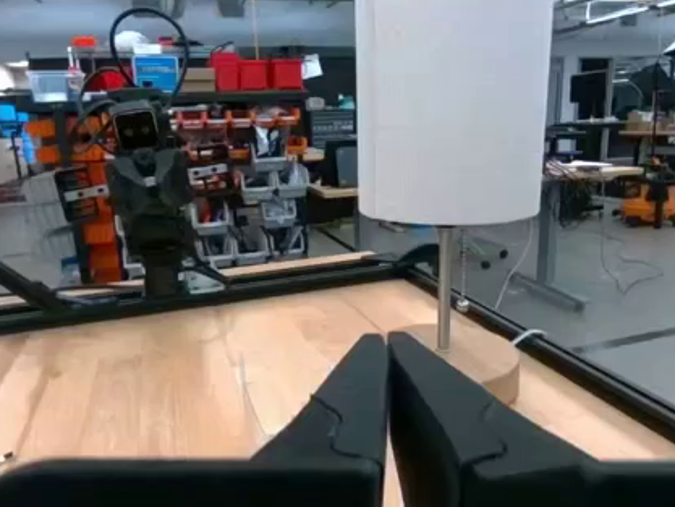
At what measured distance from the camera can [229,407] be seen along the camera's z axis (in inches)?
18.84

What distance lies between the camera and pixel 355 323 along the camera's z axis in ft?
2.177

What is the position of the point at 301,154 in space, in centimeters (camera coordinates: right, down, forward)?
(-16.1, -43.9, 234.2)

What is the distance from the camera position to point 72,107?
2.317 metres

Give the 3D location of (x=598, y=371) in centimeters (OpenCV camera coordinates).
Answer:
(24.2, 11.0, 48.7)

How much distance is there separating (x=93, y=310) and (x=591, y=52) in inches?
218.96

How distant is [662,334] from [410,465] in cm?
291.6

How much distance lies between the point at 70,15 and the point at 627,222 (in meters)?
5.282

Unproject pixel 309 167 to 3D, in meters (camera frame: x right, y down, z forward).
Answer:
(-0.133, -0.405, 2.489)

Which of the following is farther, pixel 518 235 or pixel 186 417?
pixel 518 235

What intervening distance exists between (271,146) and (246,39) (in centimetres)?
294.1

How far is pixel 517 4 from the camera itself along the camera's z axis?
372 millimetres

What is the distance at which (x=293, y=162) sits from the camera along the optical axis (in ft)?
7.564

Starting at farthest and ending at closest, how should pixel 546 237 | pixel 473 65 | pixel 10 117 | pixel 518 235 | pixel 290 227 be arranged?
pixel 10 117
pixel 518 235
pixel 546 237
pixel 290 227
pixel 473 65

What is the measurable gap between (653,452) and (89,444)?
0.449 metres

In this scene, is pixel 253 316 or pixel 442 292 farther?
pixel 253 316

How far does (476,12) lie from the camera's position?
37.0 centimetres

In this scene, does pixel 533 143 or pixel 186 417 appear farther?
pixel 186 417

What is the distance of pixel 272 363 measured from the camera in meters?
0.561

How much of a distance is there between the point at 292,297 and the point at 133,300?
0.221 meters

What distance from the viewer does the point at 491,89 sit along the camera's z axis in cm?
38.4

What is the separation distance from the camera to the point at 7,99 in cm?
467.7

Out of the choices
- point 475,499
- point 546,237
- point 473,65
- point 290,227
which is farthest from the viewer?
point 546,237
